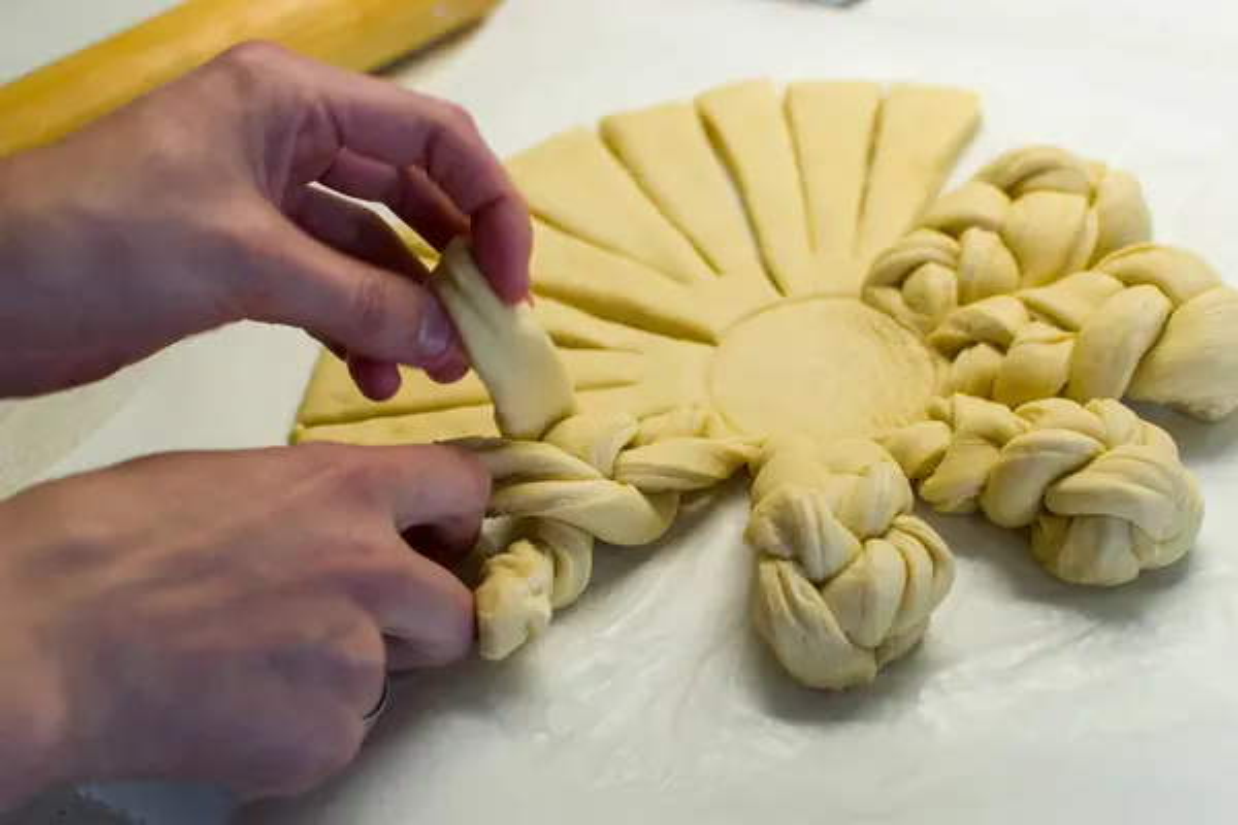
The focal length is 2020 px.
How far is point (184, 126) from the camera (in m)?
0.558
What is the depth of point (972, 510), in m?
0.614
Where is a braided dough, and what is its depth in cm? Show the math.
Position in the image: (822, 359)
Opposite edges: (310, 384), (1234, 351)
Size in the image = √((1234 − 310)² + (384 − 351)²) = 925 px
Physical size ≈ 29.3 cm
Distance = focal length × physical size ÷ size in the image = 2020 × 29.3 ÷ 925 = 64.0 cm
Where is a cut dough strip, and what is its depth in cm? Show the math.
Position in the image: (764, 174)
Opposite edges: (735, 83), (801, 293)
Size in the image = √((801 − 735)² + (293 − 83)²) = 220 px
Physical size ≈ 7.8 cm
Distance = focal length × physical size ÷ size in the image = 2020 × 7.8 ÷ 220 = 71.6 cm
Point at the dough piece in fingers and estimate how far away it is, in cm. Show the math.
Position in the image: (504, 349)
Opposite edges: (444, 250), (551, 425)
Size in the image = √((551 − 444)² + (425 − 250)²) = 205 px
Physical size ≈ 5.9 cm
Distance = focal length × physical size ÷ size in the image = 2020 × 5.9 ÷ 205 = 58.1 cm
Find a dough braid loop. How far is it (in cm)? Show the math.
Position in the image: (1059, 481)
Opposite edges: (882, 440), (1199, 522)
Size in the image = √((1199 − 882)² + (522 − 440)²) = 327 px
Physical size ≈ 9.5 cm
Distance = focal length × physical size ÷ size in the image = 2020 × 9.5 ÷ 327 = 58.7 cm
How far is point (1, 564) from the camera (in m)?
0.489
